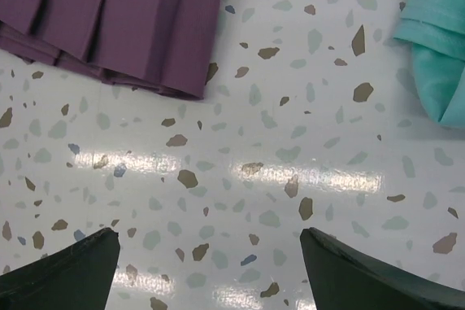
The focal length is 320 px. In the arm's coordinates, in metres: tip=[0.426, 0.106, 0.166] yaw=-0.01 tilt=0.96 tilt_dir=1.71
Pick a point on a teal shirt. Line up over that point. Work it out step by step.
Teal shirt: at (433, 19)
Spot straight below the gripper: (242, 225)
Error right in the image ≈ 0.148 m
Error up in the image ≈ 0.156 m
Image right, in the arm's axes = (cos(yaw), sin(yaw)) = (cos(-0.01), sin(-0.01)) = (1.000, -0.010)
Image up, in the arm's axes = (-sin(yaw), cos(yaw)) = (0.010, 1.000)
Move = error right × image right + error up × image up = 0.148 × (1.000, -0.010) + 0.156 × (0.010, 1.000) = (0.150, 0.155) m
Goal = tip + move = (0.426, 0.106) + (0.150, 0.155) = (0.576, 0.261) m
Length of the move = √(0.150² + 0.155²) = 0.216 m
Lined up before the move (within 0.02 m)? 0.216 ≥ 0.02, so no
